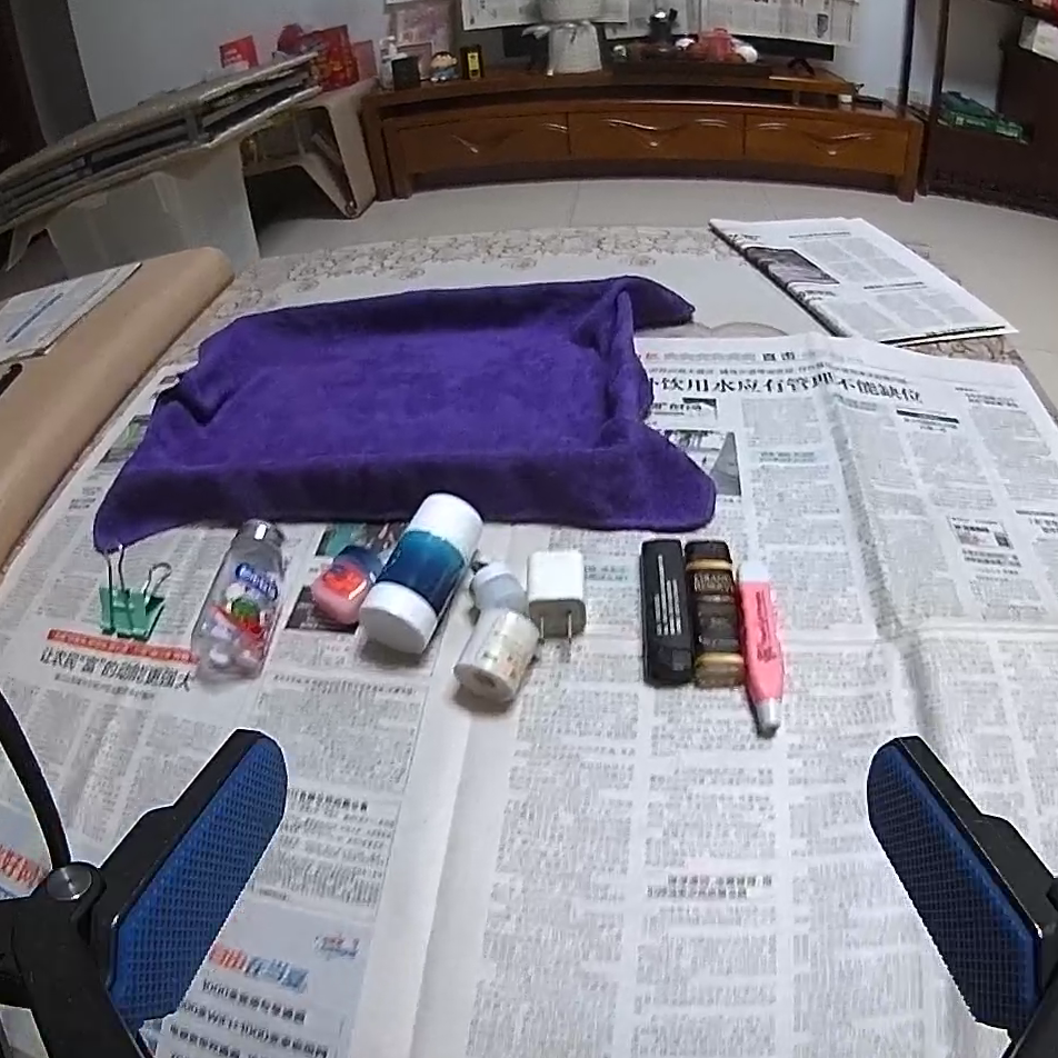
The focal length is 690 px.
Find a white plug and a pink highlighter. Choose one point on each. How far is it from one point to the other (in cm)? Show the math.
White plug: at (555, 574), depth ≈ 31.2 cm
Pink highlighter: at (765, 675), depth ≈ 28.3 cm
Difference in the image plane ≈ 10.0 cm
Depth difference = 31.2 − 28.3 = 2.9 cm
Straight-line distance = √(difference in the image plane² + depth difference²) = √(10.0² + 2.9²) = 10.4 cm
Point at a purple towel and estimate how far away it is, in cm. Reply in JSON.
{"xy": [511, 398], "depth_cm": 44.2}
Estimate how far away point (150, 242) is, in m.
1.325
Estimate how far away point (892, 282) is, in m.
0.556
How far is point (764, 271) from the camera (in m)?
0.573
